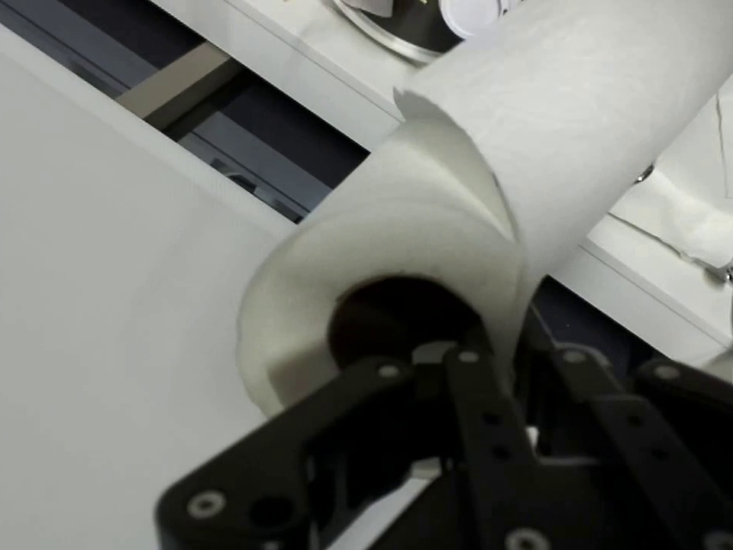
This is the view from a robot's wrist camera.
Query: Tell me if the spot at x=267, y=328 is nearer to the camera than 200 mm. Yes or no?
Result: yes
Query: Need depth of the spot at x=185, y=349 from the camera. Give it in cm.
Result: about 61.5 cm
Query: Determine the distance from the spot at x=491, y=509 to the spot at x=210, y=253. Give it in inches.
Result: about 25.2 in
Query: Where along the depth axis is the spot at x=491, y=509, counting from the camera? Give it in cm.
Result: about 7.4 cm
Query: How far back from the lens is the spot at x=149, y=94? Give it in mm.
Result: about 912 mm
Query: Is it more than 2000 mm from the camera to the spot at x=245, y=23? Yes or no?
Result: no
